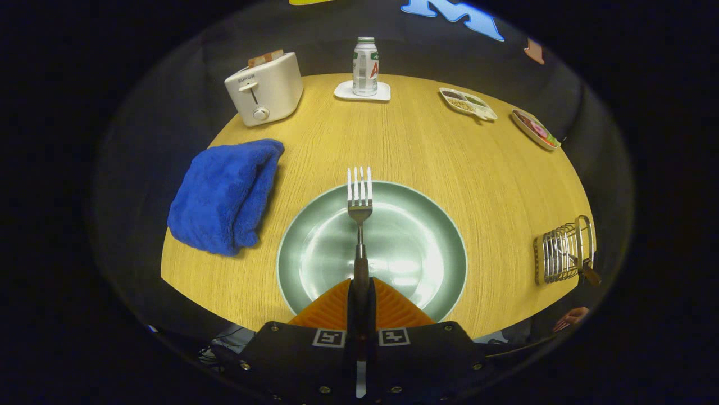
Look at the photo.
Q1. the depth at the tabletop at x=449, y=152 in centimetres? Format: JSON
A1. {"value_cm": 28.0}

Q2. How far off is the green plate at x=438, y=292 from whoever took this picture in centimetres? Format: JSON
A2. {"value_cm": 16.7}

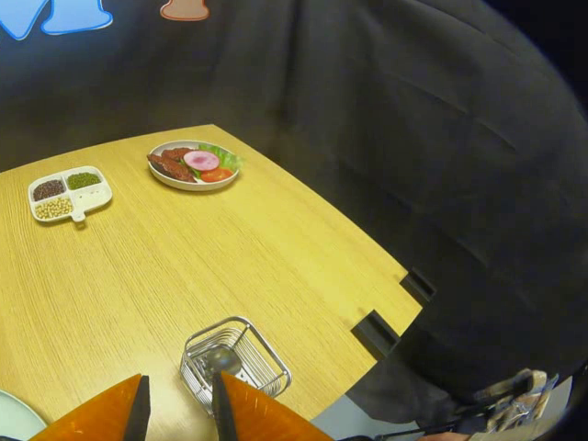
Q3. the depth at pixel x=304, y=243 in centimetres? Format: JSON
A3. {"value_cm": 54.5}

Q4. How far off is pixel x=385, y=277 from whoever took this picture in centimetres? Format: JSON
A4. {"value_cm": 53.6}

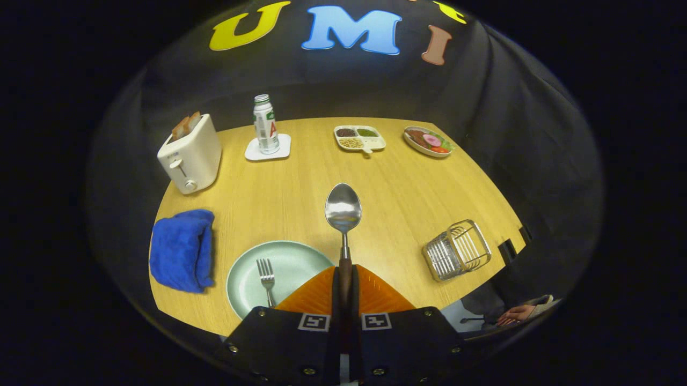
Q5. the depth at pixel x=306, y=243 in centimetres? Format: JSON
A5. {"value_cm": 30.3}

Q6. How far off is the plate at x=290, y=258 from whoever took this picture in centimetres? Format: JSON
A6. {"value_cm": 26.8}

